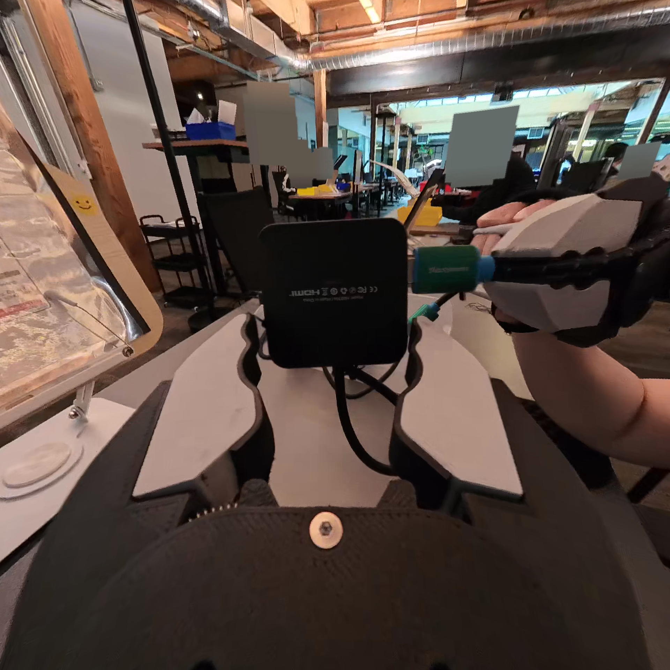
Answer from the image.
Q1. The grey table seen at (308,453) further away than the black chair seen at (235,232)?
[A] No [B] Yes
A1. [A] No

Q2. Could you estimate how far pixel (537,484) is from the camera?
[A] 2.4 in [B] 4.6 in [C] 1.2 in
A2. [A] 2.4 in

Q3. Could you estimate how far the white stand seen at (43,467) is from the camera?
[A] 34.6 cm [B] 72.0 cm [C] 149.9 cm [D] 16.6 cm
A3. [A] 34.6 cm

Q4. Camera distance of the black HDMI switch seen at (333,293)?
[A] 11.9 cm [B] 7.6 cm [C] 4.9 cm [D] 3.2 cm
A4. [A] 11.9 cm

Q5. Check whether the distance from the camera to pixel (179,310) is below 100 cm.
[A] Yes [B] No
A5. [B] No

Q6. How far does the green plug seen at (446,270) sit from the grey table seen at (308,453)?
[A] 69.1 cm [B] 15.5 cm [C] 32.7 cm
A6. [C] 32.7 cm

